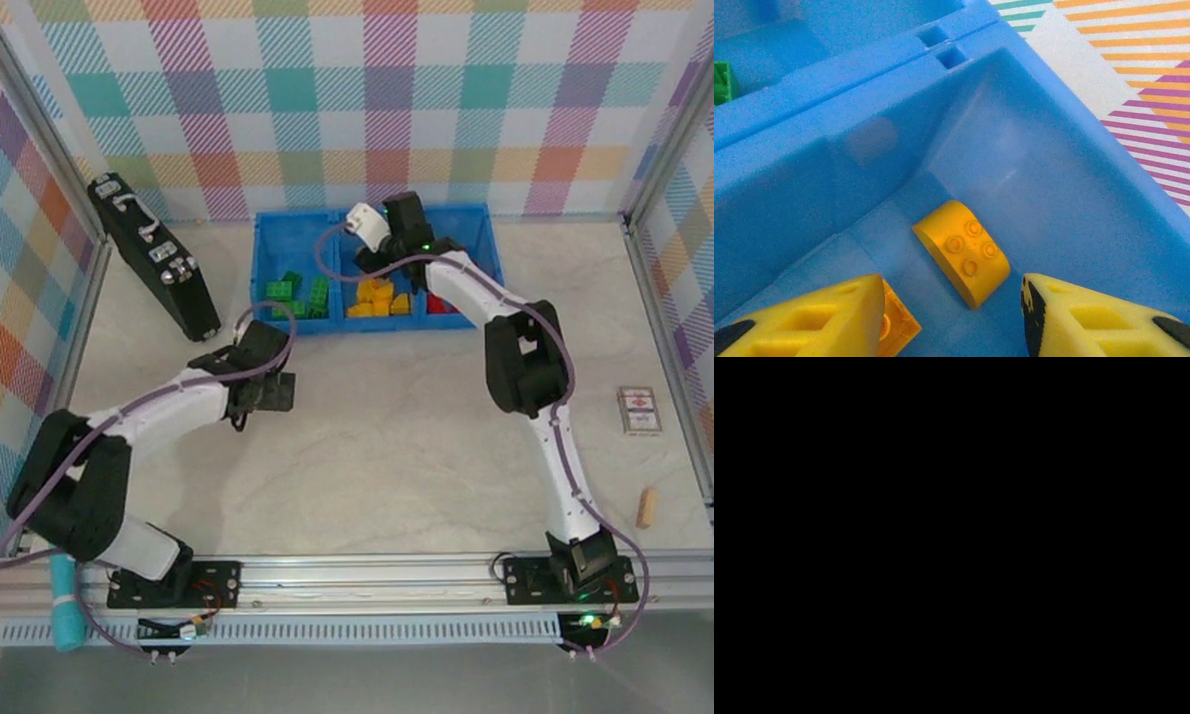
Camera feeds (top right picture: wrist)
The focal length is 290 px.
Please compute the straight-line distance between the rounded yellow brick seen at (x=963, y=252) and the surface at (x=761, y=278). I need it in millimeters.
about 101 millimeters
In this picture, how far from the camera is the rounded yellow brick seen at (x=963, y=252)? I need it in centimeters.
about 16.9 centimeters
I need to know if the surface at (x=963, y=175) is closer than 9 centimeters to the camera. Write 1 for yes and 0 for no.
0
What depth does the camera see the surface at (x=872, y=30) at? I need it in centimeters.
about 16.3 centimeters
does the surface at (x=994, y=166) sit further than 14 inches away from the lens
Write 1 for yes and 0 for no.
0
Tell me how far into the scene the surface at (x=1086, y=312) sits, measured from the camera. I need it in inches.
about 2.7 inches
